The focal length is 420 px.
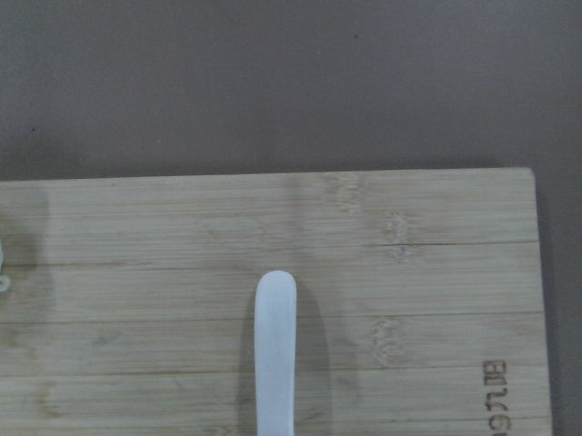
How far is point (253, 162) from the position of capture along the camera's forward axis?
0.205 metres

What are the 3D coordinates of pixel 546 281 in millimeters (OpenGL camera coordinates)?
(120, -29, -199)

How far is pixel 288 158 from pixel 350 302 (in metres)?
0.074

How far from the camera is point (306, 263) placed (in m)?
0.187

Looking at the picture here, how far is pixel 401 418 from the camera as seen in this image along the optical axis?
182 millimetres

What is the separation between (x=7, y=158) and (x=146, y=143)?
68 mm

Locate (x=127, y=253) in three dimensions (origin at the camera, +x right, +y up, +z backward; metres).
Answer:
(-0.072, -0.015, -0.187)

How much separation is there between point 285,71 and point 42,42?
4.81 inches

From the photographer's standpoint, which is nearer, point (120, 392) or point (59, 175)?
point (120, 392)

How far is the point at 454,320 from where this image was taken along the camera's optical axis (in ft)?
0.605

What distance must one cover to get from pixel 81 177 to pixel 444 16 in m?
0.194

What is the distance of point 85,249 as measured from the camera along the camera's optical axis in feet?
0.614

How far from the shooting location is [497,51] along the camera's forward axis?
0.207 m

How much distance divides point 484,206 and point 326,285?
7.8cm

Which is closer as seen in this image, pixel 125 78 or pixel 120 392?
pixel 120 392

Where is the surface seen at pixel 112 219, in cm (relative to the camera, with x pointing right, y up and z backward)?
(-8.0, 0.1, -18.8)

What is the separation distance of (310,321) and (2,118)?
0.586 feet

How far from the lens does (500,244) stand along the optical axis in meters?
0.186

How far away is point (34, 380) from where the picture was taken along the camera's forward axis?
18.3 cm

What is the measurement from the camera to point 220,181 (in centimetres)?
18.9
